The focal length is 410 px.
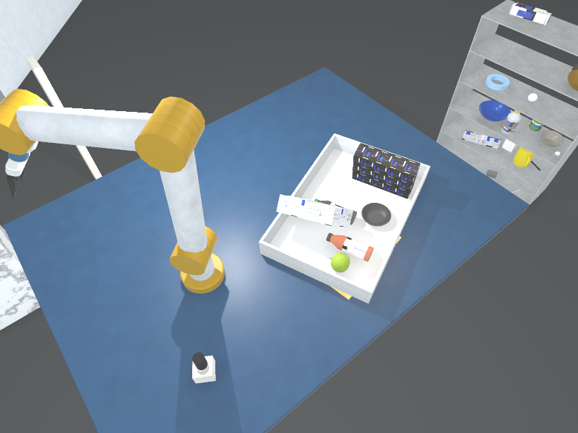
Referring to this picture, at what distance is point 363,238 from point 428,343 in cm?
80.3

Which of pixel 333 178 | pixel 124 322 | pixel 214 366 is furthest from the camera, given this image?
pixel 333 178

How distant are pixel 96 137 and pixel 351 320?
2.869ft

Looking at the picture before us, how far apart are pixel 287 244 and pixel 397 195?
1.556 feet

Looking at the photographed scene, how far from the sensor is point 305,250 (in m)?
1.431

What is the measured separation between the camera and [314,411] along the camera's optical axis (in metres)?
1.761

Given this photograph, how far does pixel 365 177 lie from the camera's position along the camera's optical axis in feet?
5.165

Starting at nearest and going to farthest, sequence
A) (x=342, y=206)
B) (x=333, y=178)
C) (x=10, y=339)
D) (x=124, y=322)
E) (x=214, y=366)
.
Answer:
(x=214, y=366) < (x=124, y=322) < (x=342, y=206) < (x=333, y=178) < (x=10, y=339)

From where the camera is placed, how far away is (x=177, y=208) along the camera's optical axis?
3.353 feet

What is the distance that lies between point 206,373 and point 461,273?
1521mm

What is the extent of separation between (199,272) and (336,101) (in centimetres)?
110.1

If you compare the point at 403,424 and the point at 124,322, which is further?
the point at 403,424

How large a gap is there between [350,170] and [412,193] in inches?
10.06

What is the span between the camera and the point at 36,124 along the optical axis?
938mm

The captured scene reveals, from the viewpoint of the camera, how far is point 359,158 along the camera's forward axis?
1495 mm

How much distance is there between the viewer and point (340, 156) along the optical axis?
5.583ft

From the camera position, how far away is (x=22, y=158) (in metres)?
1.080

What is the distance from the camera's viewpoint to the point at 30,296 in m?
1.985

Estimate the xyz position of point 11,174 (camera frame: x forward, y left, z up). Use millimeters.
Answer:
(1079, 726, 111)

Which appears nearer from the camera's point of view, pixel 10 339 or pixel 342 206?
pixel 342 206

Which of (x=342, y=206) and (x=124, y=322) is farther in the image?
(x=342, y=206)

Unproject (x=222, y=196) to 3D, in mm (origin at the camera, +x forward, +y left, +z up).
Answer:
(1587, 257, 77)

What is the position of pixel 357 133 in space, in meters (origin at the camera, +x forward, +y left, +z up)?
(1.789, -0.300, 0.359)
